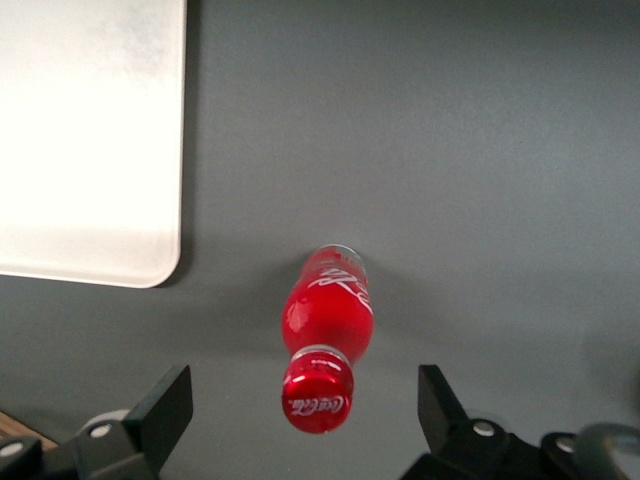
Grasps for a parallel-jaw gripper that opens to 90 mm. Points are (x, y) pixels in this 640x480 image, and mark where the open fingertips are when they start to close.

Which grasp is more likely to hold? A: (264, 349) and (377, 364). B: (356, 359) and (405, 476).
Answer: A

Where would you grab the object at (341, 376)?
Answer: [[267, 360], [374, 366]]

